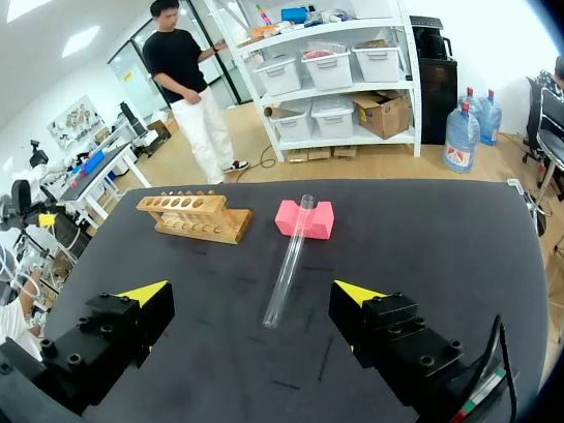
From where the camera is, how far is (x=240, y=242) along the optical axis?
14.44 inches

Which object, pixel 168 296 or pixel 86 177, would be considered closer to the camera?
pixel 168 296

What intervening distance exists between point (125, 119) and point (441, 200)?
4.901 metres

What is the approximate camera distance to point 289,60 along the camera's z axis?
3.810ft

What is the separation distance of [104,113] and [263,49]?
164.05 inches

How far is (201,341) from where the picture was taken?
0.846ft

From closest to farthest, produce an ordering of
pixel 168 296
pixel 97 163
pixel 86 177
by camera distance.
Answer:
1. pixel 168 296
2. pixel 86 177
3. pixel 97 163

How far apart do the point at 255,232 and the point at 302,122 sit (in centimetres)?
137.2

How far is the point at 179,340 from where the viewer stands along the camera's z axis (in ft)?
0.866

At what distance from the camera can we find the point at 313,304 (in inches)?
10.31

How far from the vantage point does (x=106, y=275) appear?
40.4 centimetres

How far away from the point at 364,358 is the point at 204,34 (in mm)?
3984

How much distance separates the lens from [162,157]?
3023 millimetres

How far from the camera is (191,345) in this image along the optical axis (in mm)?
255

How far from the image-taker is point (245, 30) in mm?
1295

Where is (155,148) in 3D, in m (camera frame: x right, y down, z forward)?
(-2.290, -1.168, 3.412)

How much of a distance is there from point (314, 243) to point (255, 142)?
214.7 cm

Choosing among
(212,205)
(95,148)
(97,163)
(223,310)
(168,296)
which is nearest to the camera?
(168,296)

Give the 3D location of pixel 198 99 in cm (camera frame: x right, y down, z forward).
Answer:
(-54.2, -75.1, 124.5)

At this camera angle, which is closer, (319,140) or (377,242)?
(377,242)

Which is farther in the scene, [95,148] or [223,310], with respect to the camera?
[95,148]

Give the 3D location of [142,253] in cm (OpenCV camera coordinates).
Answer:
(-31.7, 10.0, 42.1)

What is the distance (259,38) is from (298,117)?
650 mm
